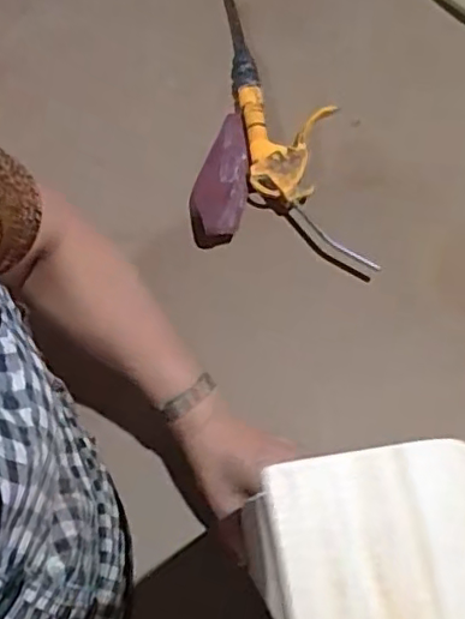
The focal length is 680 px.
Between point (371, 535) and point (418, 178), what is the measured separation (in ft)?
1.889

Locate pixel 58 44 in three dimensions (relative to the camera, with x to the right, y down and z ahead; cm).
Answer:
(-18.3, -27.9, 70.3)

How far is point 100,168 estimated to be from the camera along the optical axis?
655 mm

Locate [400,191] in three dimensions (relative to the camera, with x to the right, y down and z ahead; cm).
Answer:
(16.2, -11.5, 66.5)

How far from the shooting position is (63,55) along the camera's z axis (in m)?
0.700

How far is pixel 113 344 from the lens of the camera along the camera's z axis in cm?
49.3

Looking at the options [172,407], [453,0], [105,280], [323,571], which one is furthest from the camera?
[453,0]

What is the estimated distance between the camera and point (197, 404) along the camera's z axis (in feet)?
1.721

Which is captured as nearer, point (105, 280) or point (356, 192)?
point (105, 280)

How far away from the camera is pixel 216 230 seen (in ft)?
2.022

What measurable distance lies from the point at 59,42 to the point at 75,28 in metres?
0.023

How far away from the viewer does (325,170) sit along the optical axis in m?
0.683

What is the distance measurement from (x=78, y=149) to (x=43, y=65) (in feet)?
0.376

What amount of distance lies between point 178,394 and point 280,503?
379 mm

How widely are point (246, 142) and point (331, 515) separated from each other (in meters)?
0.557

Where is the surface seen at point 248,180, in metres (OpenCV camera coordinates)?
(0.015, -0.124, 0.652)

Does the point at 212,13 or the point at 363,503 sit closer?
the point at 363,503

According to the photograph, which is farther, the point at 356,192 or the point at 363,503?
the point at 356,192

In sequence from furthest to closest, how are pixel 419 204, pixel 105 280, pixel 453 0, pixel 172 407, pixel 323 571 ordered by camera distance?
pixel 453 0 > pixel 419 204 > pixel 172 407 > pixel 105 280 > pixel 323 571

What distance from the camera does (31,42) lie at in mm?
704

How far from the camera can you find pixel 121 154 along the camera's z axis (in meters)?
0.658

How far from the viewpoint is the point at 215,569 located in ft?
1.876

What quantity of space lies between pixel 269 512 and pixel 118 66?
0.643 metres
